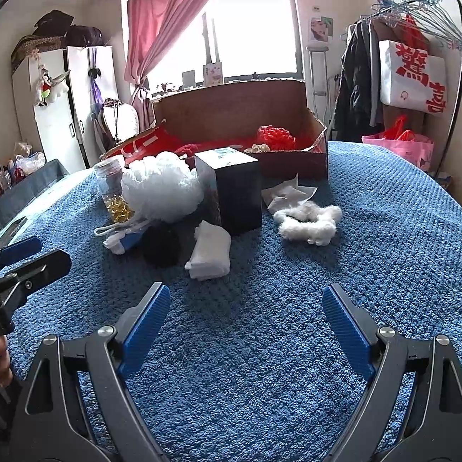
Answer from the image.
Straight-line distance, the dark box at (234,192) to the blue knit blanket at (388,231): 15.1 cm.
The range from the camera to the black fuzzy ball at (161,245) is 16.6 cm.
A gripper closing on the folded white cloth at (209,252) needs an opening of about 2.8 cm.
The range from the camera to the blue knit blanket at (388,231) is 17.8 cm.
